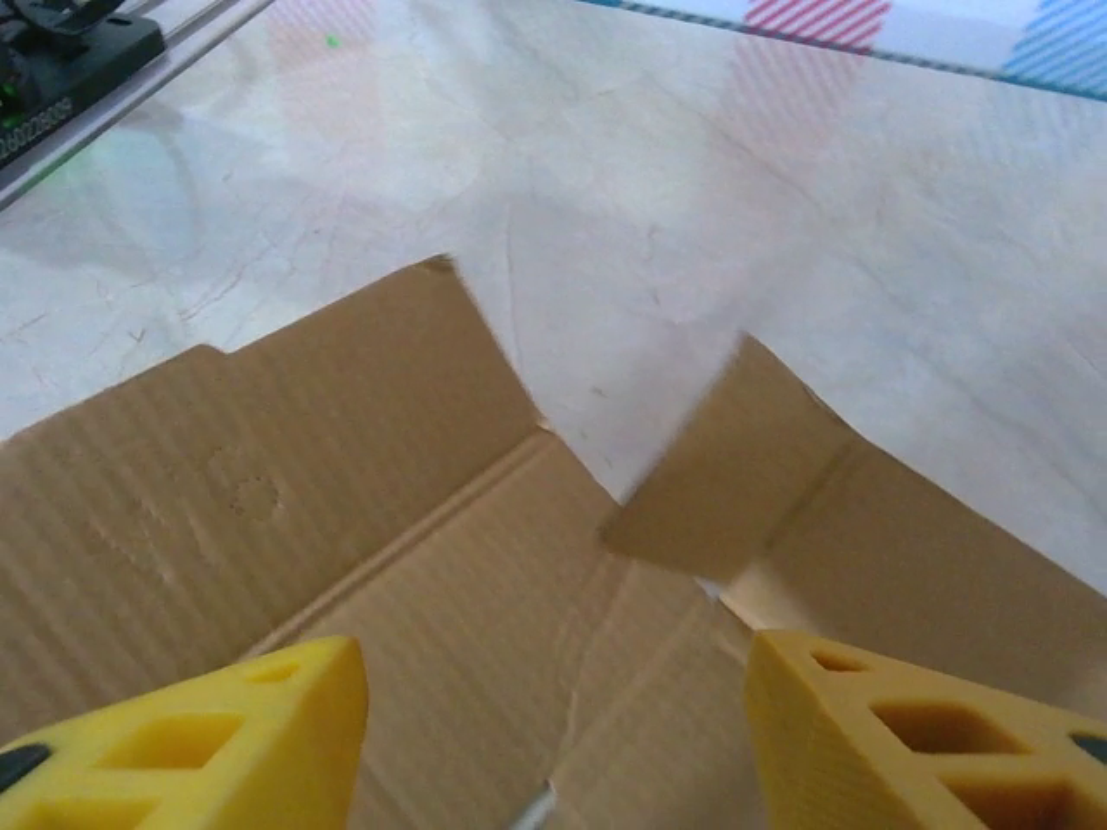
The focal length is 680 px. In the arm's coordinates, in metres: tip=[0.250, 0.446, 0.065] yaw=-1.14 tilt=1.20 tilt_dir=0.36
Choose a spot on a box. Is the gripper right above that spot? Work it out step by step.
Box: pixel (613, 690)
Spot straight below the gripper: (513, 773)
Error right in the picture: about 0.020 m
Error up in the picture: about 0.016 m
Picture right, in the arm's axes = (cos(yaw), sin(yaw)) = (cos(-1.14), sin(-1.14)) = (0.418, -0.909)
Picture up, in the arm's axes = (-sin(yaw), cos(yaw)) = (0.909, 0.418)
Move = error right * picture right + error up * picture up = 0.020 * (0.418, -0.909) + 0.016 * (0.909, 0.418) = (0.023, -0.011) m
New position = tip + move = (0.250, 0.446) + (0.023, -0.011) = (0.273, 0.435) m
Distance to move = sqrt(0.023^2 + (-0.011)^2) = 0.025 m
Lined up (within 0.02 m)? 0.025 >= 0.02, so no
